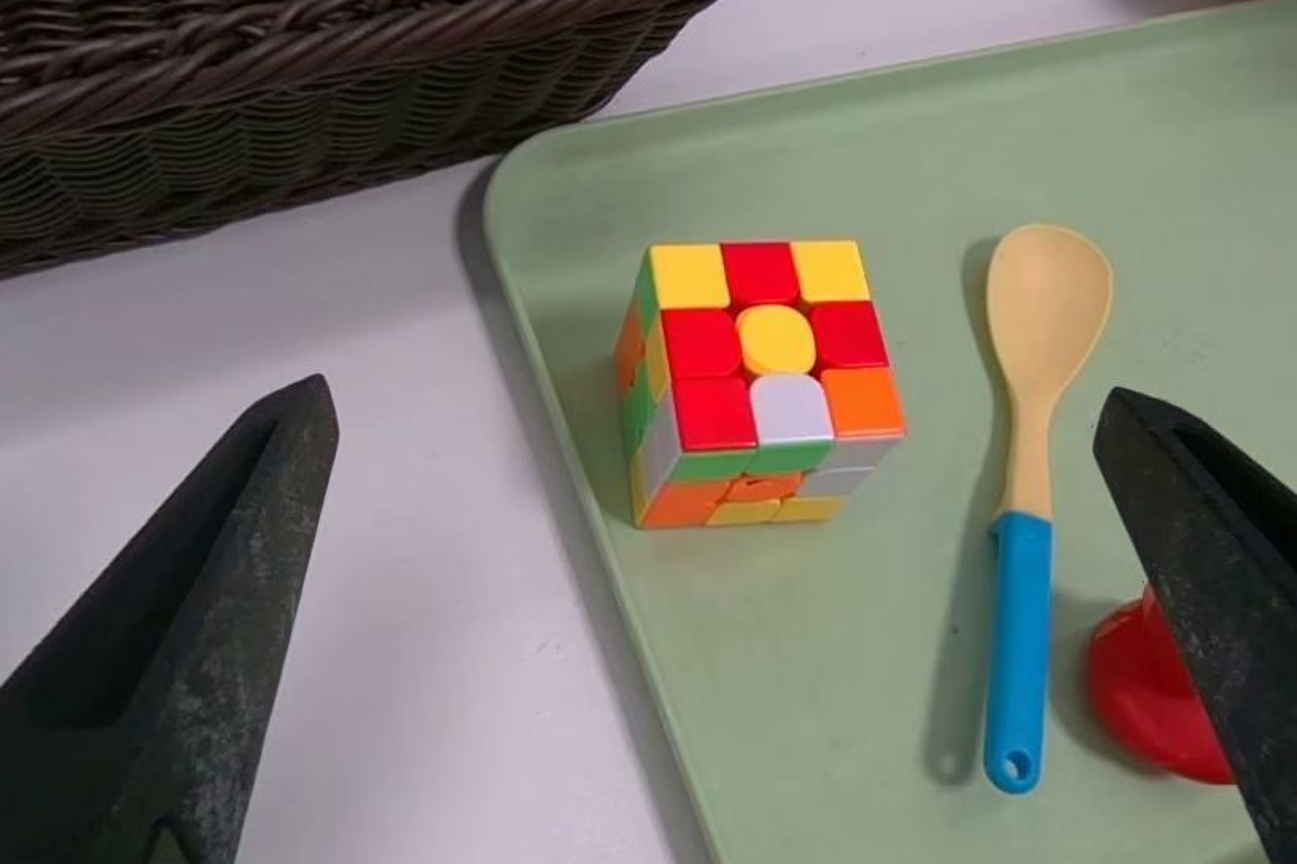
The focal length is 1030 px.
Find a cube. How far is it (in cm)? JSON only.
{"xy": [751, 355], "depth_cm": 24.1}
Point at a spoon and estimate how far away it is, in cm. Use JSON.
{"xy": [1049, 268], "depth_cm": 32.6}
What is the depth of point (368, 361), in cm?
28.9
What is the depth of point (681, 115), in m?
0.33
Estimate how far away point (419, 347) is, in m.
0.29
